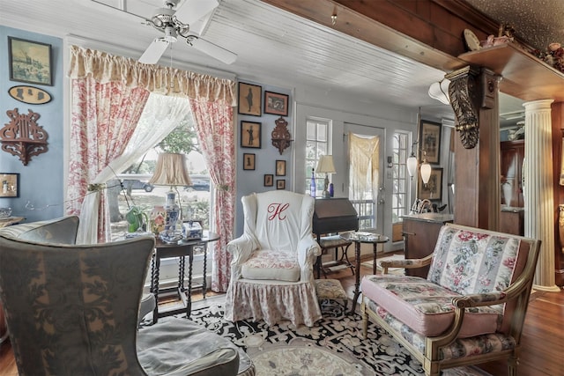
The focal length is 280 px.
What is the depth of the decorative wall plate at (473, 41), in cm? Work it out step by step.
Opposite edges: (465, 28), (477, 50)
Actual size ≈ 18.7 cm
Apparent size = √((477 − 465)² + (50 − 28)²) = 25 px
Distance = focal length × actual size / apparent size = 280 × 18.7 / 25 = 209.4 cm
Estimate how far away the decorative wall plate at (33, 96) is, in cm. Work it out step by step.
Opposite edges: (7, 91), (52, 98)
Actual size ≈ 39.8 cm
Apparent size = √((52 − 7)² + (98 − 91)²) = 46 px
Distance = focal length × actual size / apparent size = 280 × 39.8 / 46 = 242.3 cm
